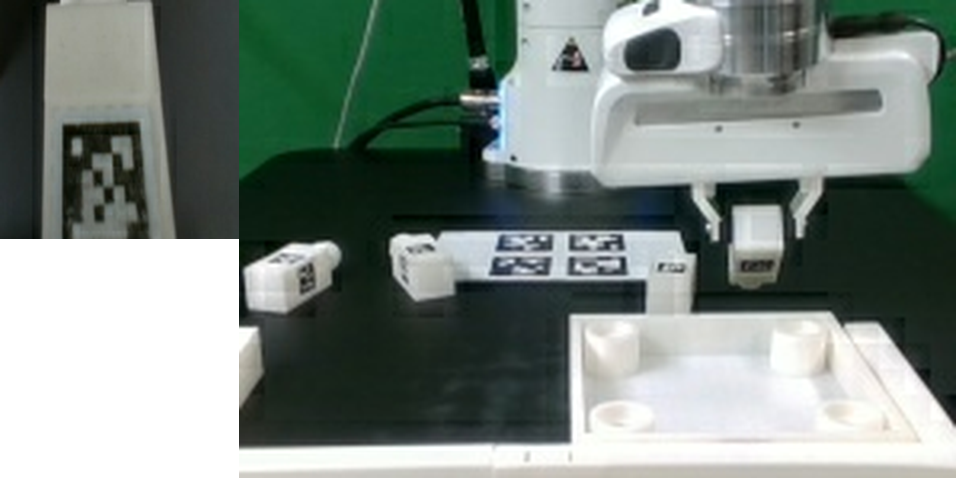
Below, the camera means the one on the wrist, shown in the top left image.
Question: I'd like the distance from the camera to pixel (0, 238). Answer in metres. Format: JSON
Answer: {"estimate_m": 0.14}

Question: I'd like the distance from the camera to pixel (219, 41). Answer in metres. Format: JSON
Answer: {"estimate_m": 0.15}

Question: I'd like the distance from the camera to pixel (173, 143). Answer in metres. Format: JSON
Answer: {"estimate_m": 0.15}

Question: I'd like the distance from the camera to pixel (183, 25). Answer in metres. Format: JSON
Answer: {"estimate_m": 0.15}

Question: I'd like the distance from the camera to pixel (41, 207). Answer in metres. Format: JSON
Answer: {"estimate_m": 0.14}

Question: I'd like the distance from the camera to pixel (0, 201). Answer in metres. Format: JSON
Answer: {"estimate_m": 0.14}

